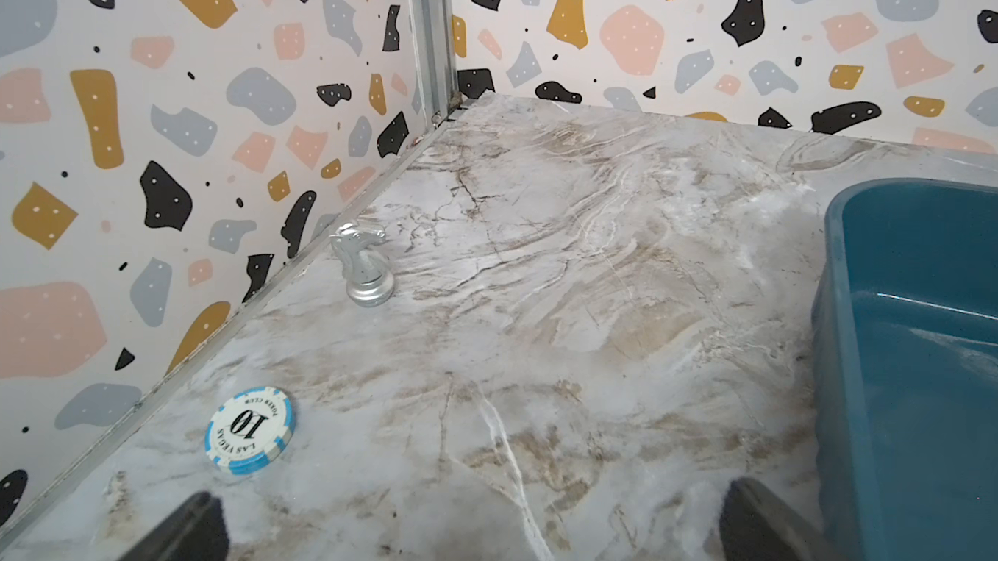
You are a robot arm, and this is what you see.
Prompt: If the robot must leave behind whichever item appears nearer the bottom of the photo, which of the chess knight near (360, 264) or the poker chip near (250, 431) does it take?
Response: The chess knight

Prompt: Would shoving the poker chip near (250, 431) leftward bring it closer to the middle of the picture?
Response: No

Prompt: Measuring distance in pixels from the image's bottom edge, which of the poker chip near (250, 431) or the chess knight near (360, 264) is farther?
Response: The chess knight

